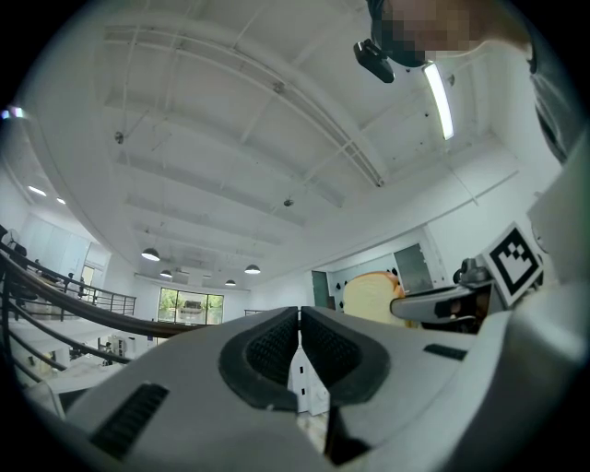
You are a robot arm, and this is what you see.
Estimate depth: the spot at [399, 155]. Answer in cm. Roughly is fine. It's about 232 centimetres away.
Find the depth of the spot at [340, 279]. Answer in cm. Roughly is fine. Its depth is about 533 centimetres.
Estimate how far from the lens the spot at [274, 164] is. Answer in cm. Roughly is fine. Approximately 253 centimetres.
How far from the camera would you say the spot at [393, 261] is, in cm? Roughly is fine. Estimated at 404 centimetres.
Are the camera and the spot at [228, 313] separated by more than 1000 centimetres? No.
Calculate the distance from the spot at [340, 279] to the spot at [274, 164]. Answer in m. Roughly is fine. roughly 4.77 metres
